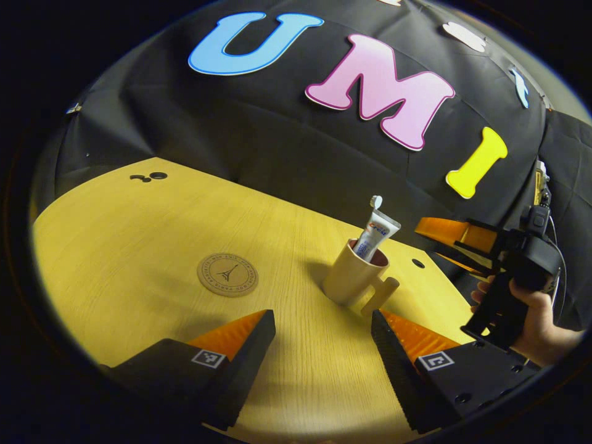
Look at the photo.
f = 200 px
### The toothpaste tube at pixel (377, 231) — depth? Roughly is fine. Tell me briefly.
Maybe 9 inches.

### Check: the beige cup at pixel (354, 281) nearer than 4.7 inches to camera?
no

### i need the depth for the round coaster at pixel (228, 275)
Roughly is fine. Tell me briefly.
Approximately 10 inches.

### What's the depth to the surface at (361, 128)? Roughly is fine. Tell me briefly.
About 16 inches.

